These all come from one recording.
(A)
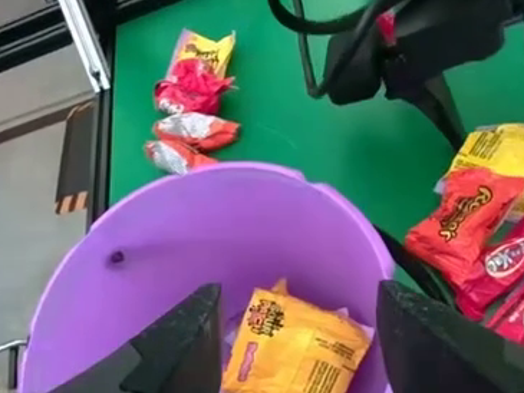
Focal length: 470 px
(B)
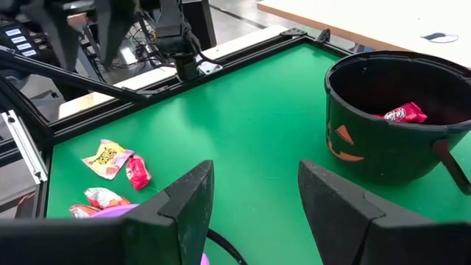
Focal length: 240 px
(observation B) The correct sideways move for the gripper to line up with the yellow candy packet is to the left.
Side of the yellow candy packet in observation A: right.
